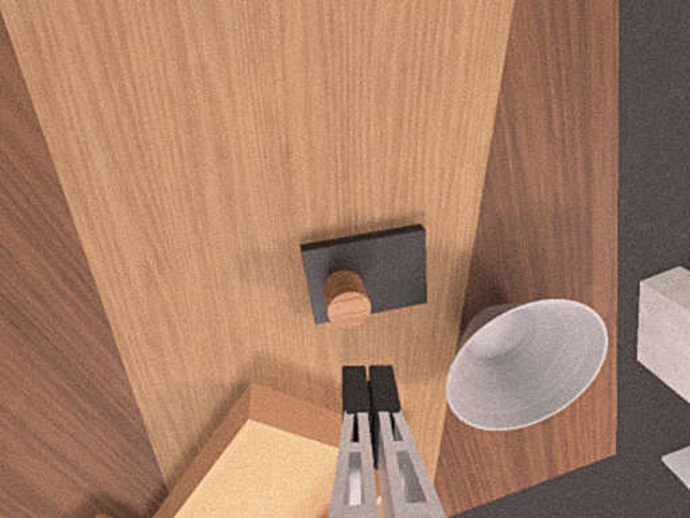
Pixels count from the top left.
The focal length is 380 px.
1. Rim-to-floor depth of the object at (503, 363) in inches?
About 2 in.
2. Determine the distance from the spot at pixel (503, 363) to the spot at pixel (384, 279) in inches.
About 6 in.
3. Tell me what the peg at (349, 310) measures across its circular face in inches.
About 1 in.
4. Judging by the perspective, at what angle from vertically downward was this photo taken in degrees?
About 29°.
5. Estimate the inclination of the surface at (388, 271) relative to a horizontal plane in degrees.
About 0°.
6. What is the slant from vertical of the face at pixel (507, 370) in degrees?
About 37°.
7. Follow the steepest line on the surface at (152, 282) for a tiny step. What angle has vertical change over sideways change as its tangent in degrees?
About 0°.
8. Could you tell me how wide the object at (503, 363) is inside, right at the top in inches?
About 5 in.
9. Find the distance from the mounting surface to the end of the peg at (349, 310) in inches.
About 1 in.
